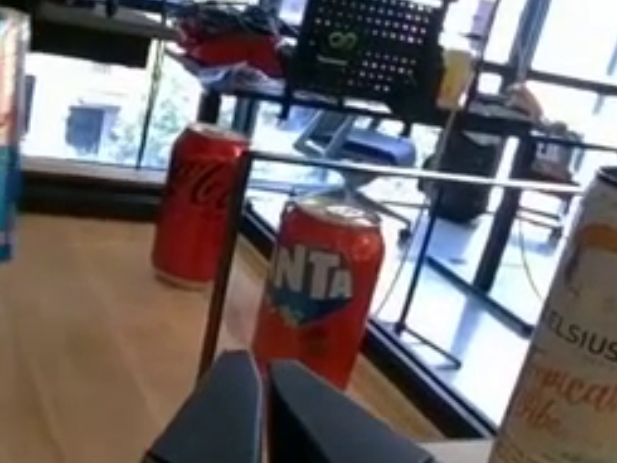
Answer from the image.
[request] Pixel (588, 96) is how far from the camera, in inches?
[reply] It's about 195.4 inches away.
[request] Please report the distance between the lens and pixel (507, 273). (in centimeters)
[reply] It's 405.8 centimeters away.
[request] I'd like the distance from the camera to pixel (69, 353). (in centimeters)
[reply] Depth: 50.2 centimeters.
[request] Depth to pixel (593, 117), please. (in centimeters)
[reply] Around 501.0 centimeters.
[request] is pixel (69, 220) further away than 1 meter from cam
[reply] nope
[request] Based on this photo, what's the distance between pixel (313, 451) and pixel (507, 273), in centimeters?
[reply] I get 409.2 centimeters.
